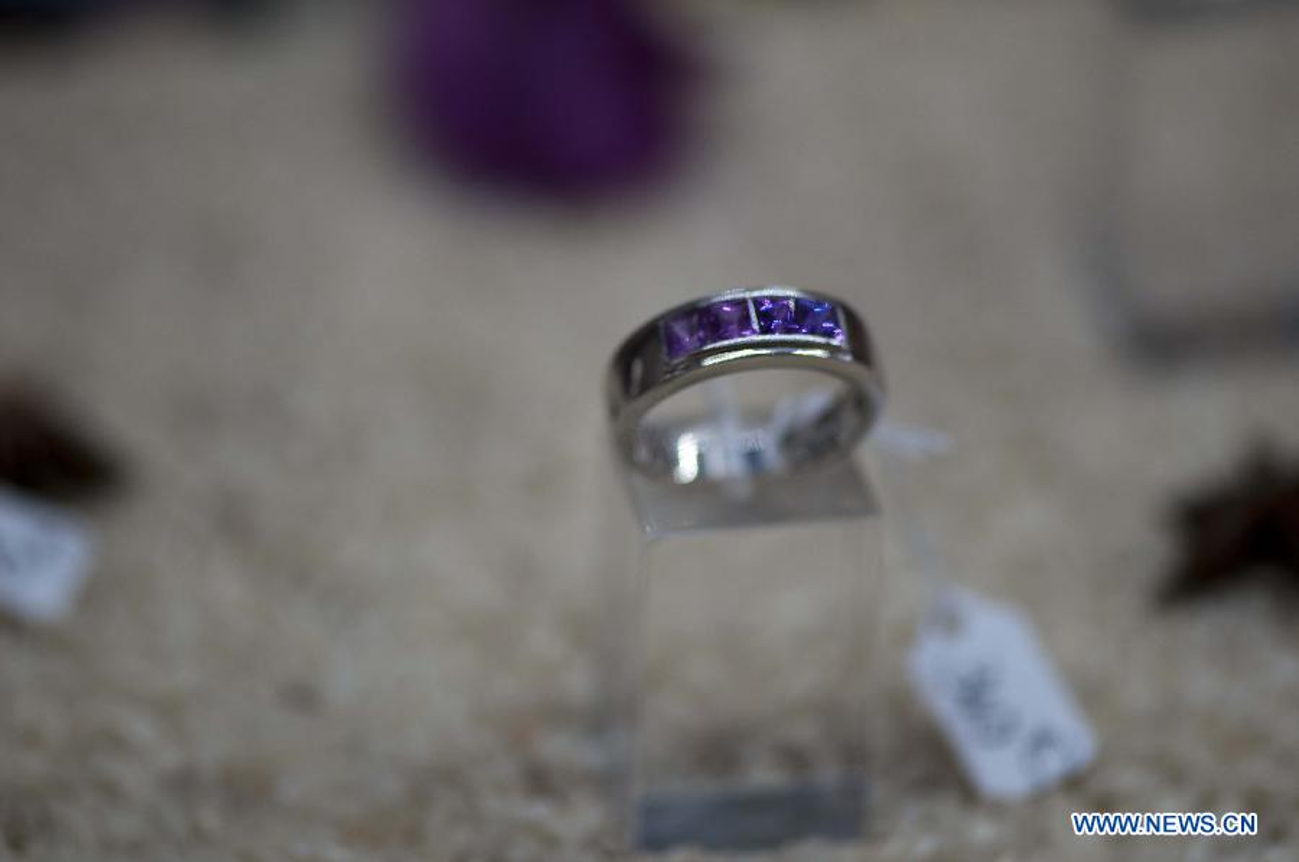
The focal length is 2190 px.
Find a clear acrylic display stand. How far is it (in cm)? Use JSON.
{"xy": [742, 653], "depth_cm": 19.7}
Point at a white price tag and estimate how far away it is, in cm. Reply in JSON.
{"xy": [998, 698], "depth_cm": 17.6}
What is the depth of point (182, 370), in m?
0.24
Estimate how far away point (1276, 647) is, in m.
0.19
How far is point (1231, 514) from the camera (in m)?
0.20
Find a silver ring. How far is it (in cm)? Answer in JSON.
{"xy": [733, 354], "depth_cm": 15.5}
